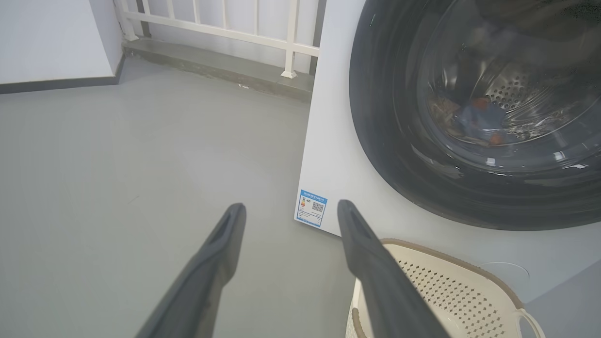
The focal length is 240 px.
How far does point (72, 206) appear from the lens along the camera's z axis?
613 mm

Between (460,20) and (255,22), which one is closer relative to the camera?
(460,20)

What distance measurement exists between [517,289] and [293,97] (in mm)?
1027

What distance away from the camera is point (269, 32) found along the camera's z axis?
1.101 metres

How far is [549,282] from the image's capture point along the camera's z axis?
17.74 inches

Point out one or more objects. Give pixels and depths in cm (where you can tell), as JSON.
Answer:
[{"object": "clothes", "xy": [475, 118]}, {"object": "door", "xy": [391, 156], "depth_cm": 38.3}]

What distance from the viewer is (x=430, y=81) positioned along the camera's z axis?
13.61 inches

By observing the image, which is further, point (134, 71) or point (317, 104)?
point (134, 71)

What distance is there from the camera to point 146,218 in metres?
0.607

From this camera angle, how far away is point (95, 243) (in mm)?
544

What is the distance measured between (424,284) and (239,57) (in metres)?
1.317

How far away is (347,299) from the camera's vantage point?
0.500 meters

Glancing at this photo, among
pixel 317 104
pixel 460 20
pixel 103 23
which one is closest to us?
pixel 460 20

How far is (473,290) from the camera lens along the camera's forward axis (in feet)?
1.462

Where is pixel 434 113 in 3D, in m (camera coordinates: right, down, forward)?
(0.204, -0.085, 0.359)

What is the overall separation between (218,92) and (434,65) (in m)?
1.007

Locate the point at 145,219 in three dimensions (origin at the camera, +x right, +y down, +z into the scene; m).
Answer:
(-0.401, 0.132, 0.605)

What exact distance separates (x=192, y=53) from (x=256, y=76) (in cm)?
46.7
